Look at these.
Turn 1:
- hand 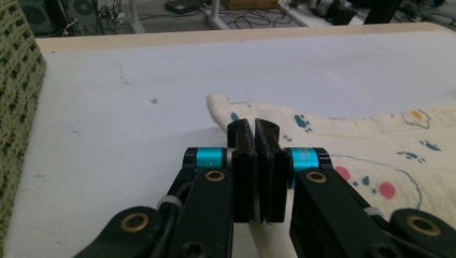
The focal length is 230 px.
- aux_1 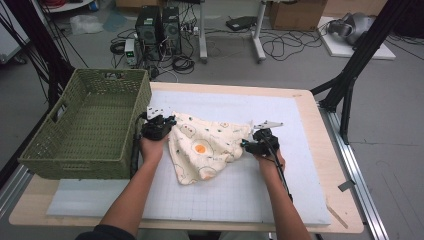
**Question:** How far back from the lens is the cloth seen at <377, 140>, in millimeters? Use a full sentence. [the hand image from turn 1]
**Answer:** The cloth seen at <377, 140> lies at roughly 189 mm from the camera.

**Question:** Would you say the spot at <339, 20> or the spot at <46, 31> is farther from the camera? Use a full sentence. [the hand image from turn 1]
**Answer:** Of the spot at <339, 20> and the spot at <46, 31>, the more distant from the viewpoint is the spot at <339, 20>.

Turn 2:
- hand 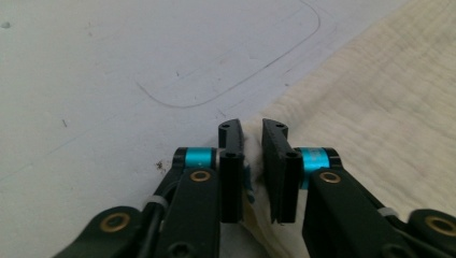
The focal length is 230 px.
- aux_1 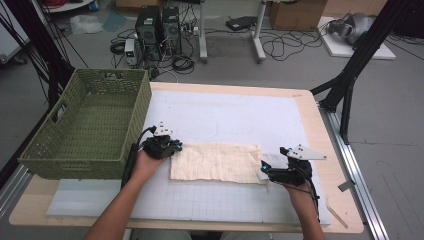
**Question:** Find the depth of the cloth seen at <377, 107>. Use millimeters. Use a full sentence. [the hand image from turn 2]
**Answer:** The distance between the lens and the cloth seen at <377, 107> is 135 mm.

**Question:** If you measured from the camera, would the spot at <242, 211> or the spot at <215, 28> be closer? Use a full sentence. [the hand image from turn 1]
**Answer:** In the depth comparison of the spot at <242, 211> and the spot at <215, 28>, the closer one is the spot at <242, 211>.

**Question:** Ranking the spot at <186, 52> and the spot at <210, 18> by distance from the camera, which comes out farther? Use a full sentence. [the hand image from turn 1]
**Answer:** Comparing the spot at <186, 52> with the spot at <210, 18>, the object at greater depth is the spot at <210, 18>.

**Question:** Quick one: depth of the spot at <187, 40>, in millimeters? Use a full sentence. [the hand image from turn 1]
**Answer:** Measured from the camera, the spot at <187, 40> is 273 mm away.

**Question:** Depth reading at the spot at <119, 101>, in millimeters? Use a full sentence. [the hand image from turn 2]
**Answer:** Seen from the camera, the spot at <119, 101> lies at a depth of 130 mm.

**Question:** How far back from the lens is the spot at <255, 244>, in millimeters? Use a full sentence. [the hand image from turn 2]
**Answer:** Relative to the camera, the spot at <255, 244> sits at a depth of 84 mm.

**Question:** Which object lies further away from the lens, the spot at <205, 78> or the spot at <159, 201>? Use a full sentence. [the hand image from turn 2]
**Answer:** Seen from the camera, of the spot at <205, 78> and the spot at <159, 201> the further one is the spot at <205, 78>.

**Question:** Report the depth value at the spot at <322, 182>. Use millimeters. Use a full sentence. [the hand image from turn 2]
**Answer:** The camera sees the spot at <322, 182> at a depth of 65 mm.

